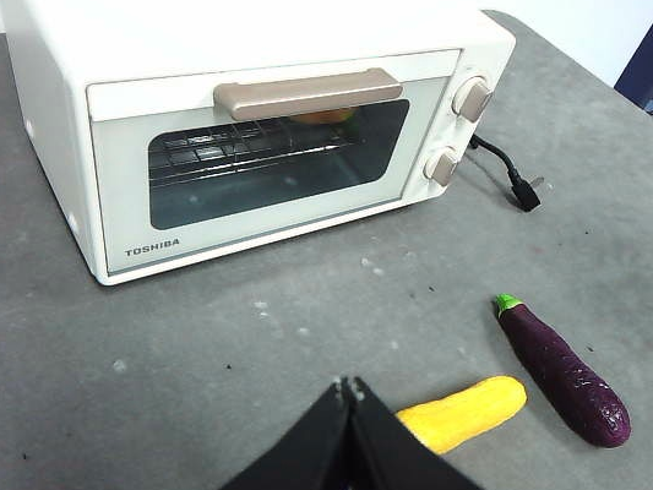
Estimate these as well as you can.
1. For alignment with the handle, how much vertical motion in the tool frame does the gripper need (metres)? No need to be exact. Tell me briefly.
That's 0.06 m up, gripper frame.
2. Tell me the gap between the fingertips and the dark purple vegetable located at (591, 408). Report lengths in metres. No need to be exact. Tell me briefly.
Around 0.39 m, I'd say.
3. Find the left/right offset of the handle relative to the tips of the gripper. Report lengths in metres. No need to be exact. Tell me briefly.
Should be 0.02 m to the left.
4. What advance is still needed to bring the fingertips level with the handle (metres)? No need to be exact. Tell me briefly.
About 0.28 m along the axis.
